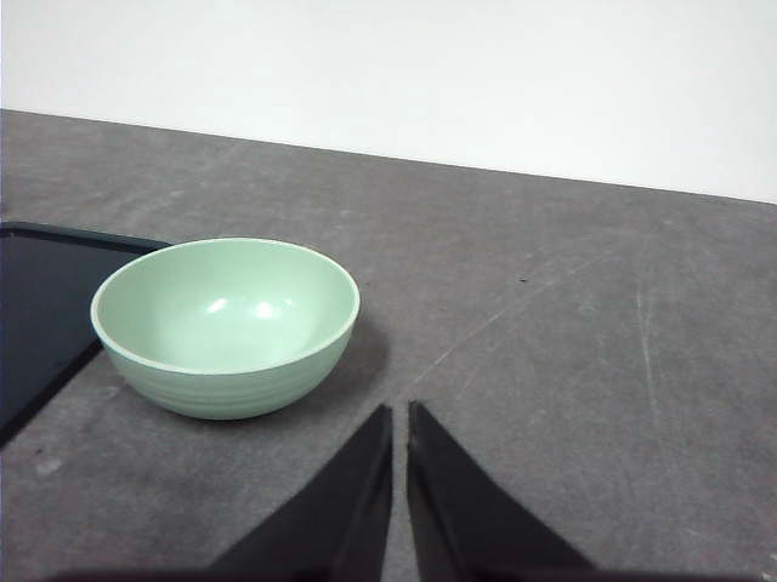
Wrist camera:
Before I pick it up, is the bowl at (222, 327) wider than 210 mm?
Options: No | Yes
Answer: No
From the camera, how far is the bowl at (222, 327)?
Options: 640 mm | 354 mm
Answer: 354 mm
